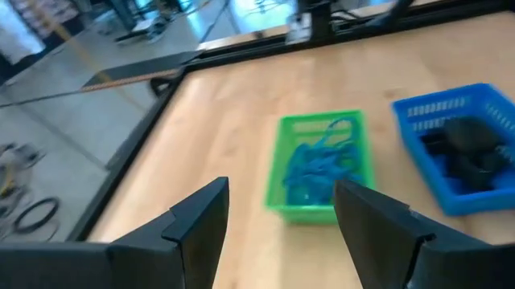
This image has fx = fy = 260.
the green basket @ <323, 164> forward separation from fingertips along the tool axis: 19.8 cm
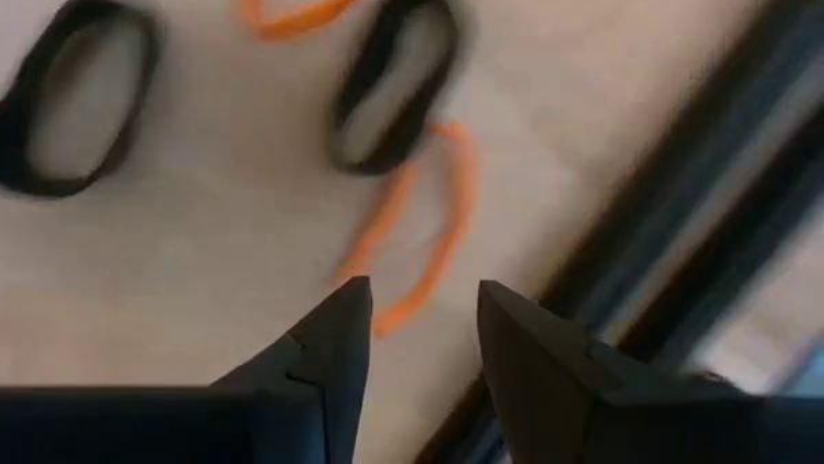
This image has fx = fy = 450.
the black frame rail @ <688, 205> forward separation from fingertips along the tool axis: 5.5 cm
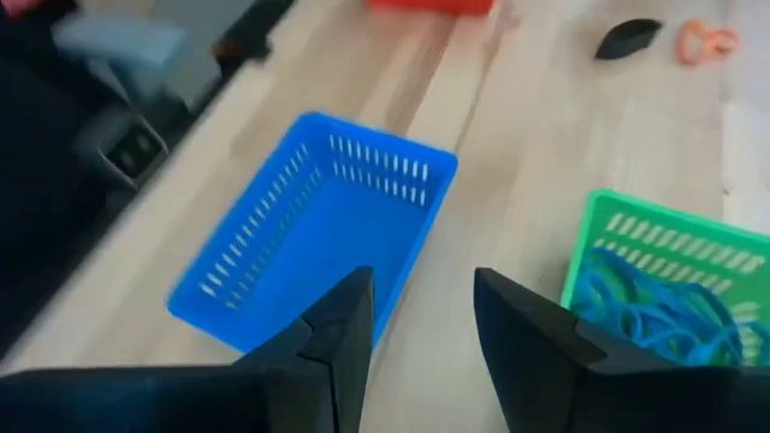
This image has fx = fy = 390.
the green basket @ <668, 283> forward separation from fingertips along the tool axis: 11.3 cm
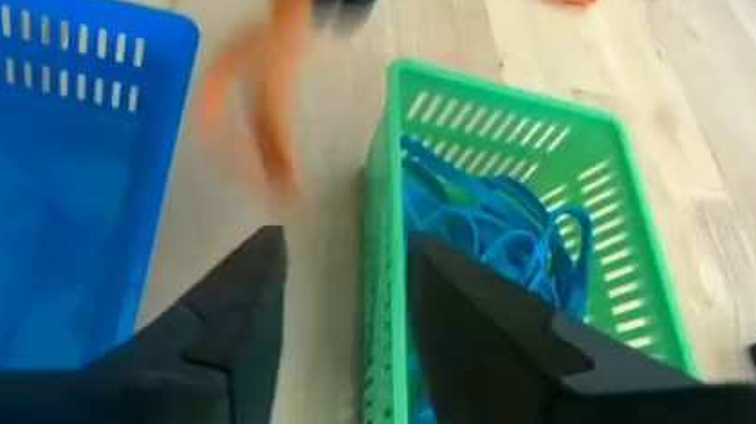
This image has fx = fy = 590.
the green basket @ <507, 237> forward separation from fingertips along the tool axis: 10.6 cm
